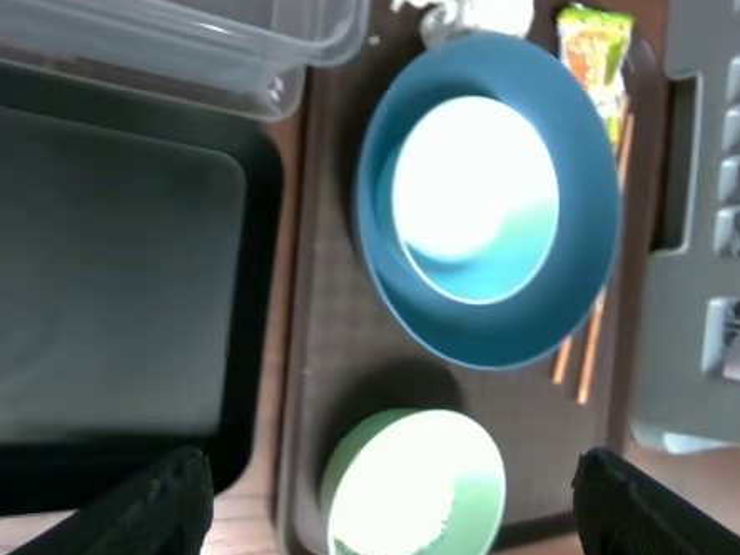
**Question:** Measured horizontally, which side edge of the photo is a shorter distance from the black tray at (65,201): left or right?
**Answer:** Left

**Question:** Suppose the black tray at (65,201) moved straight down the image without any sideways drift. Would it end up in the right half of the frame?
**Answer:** No

